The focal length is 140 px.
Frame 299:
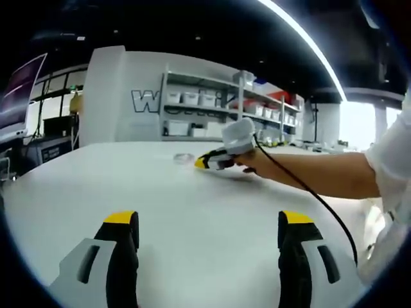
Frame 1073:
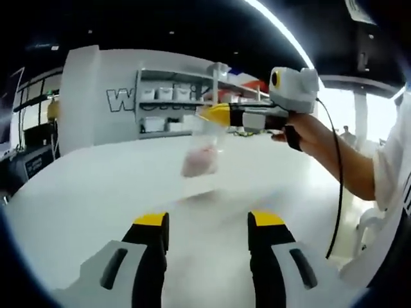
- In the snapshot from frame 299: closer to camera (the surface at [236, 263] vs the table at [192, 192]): The surface at [236, 263]
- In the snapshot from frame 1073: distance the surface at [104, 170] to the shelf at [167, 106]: 2762 mm
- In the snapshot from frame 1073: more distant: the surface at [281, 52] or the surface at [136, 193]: The surface at [281, 52]
